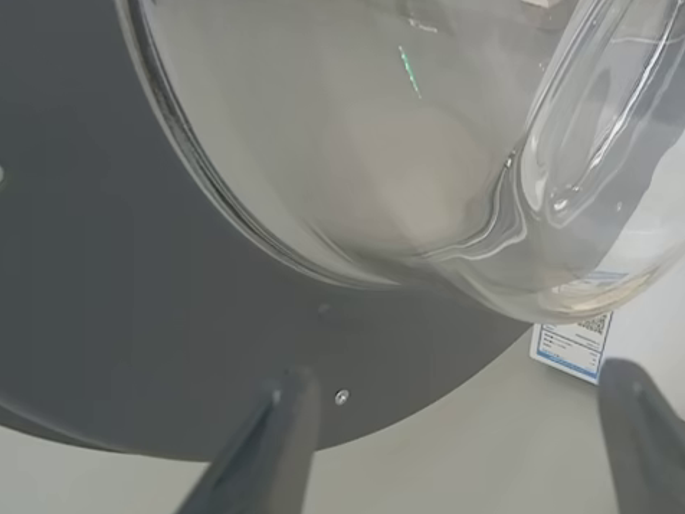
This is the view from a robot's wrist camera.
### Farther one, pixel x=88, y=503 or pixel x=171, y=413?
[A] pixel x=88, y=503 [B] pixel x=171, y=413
A

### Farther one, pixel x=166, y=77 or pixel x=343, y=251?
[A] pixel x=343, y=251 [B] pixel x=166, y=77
A

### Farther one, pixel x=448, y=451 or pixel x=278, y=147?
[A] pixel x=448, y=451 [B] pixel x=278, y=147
A

